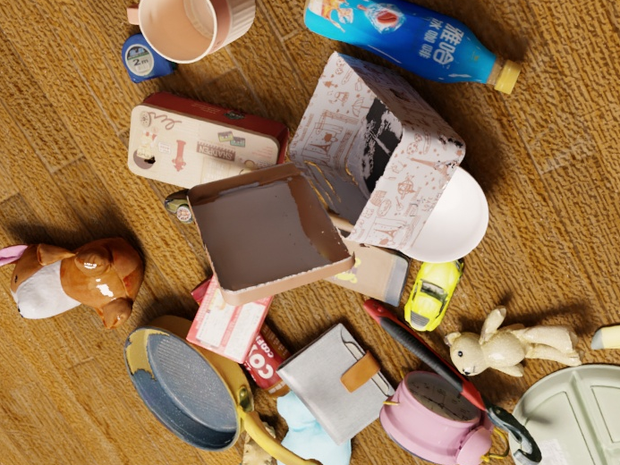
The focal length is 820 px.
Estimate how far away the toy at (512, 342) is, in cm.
93.2
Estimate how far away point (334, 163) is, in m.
0.749
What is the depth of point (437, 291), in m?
0.934
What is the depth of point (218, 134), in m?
0.895
